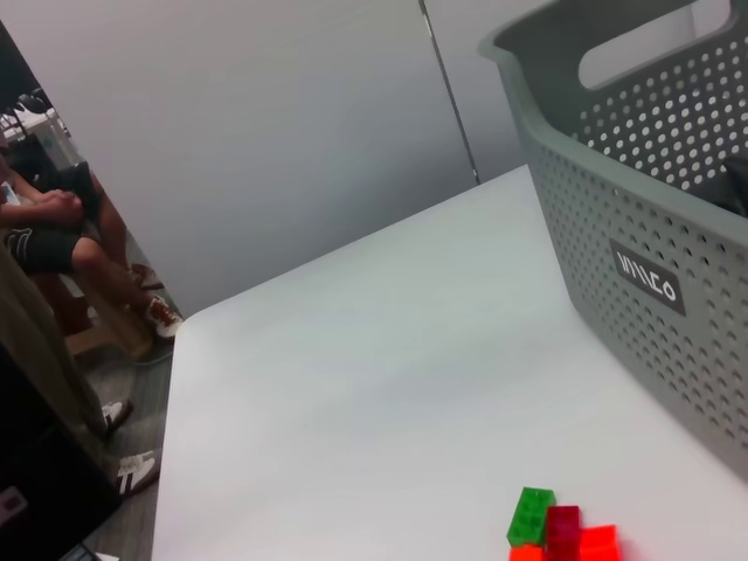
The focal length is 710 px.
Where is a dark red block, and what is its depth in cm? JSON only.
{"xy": [565, 519], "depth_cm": 34.7}
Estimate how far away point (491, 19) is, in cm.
76.7
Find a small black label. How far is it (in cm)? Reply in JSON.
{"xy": [635, 268], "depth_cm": 33.0}
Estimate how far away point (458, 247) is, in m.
0.645
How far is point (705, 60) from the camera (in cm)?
47.2
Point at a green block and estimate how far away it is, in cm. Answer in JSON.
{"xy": [528, 520], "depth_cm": 35.4}
